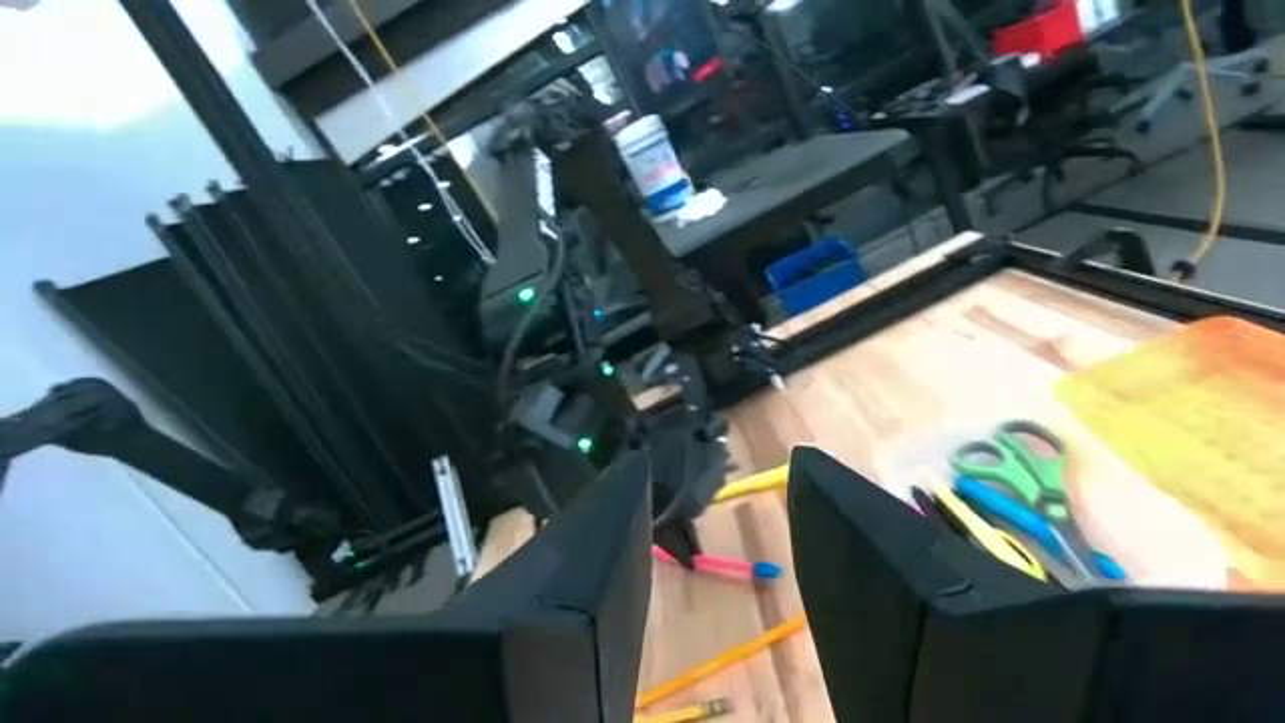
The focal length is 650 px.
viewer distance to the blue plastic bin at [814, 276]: 3307 mm
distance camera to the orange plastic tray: 430 mm
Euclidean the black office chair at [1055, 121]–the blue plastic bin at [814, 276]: 1441 mm
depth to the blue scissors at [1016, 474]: 437 mm
